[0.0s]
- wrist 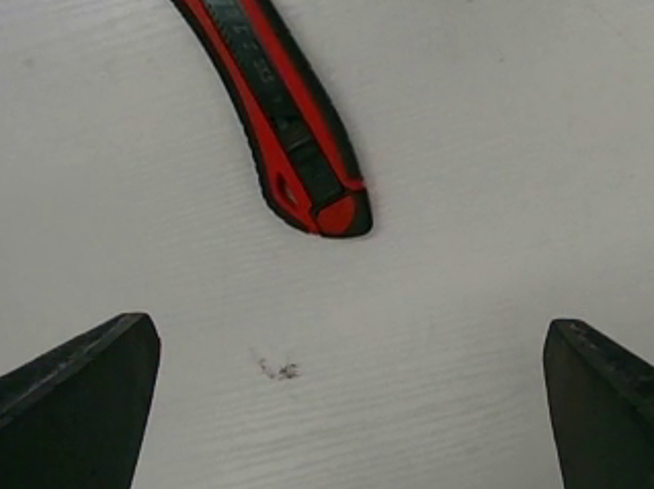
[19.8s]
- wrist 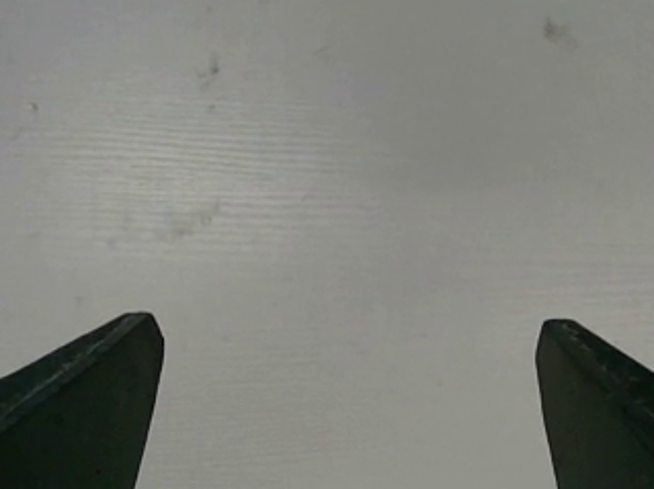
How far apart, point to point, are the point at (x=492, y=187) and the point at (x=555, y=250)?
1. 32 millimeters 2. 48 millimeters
2

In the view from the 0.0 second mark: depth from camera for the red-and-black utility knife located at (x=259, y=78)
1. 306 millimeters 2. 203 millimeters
1

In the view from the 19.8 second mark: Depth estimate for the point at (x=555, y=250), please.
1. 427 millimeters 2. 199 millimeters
1

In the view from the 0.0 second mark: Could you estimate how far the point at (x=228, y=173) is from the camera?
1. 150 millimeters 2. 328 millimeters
2

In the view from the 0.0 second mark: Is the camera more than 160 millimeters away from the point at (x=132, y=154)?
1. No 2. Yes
2

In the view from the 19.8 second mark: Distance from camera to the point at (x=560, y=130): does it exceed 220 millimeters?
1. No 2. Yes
2

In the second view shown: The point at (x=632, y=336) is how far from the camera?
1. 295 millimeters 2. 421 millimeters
2

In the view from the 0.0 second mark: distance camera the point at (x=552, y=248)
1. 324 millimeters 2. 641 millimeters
1

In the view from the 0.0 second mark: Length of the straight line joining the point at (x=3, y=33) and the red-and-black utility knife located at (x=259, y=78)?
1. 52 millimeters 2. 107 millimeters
2

